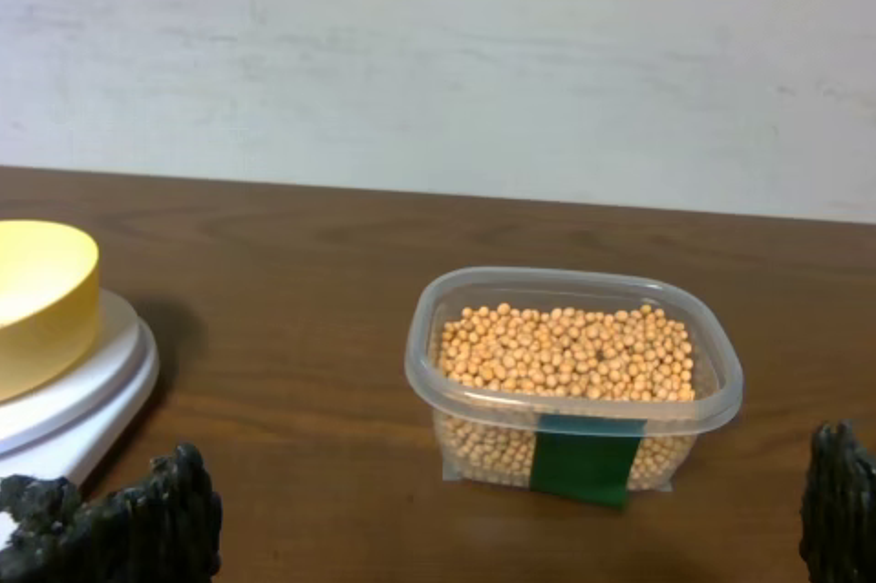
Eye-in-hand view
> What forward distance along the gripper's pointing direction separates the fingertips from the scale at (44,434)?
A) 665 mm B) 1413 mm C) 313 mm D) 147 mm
D)
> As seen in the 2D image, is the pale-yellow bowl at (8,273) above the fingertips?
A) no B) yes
B)
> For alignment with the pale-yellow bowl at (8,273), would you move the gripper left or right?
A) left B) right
A)
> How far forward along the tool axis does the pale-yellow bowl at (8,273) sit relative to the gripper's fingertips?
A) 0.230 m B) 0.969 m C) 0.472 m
A)
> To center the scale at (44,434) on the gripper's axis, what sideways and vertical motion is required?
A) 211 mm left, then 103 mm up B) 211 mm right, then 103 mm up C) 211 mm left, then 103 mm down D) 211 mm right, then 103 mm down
C)
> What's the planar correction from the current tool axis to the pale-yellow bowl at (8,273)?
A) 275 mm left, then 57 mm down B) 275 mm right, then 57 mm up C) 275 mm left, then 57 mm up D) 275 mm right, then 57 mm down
A)
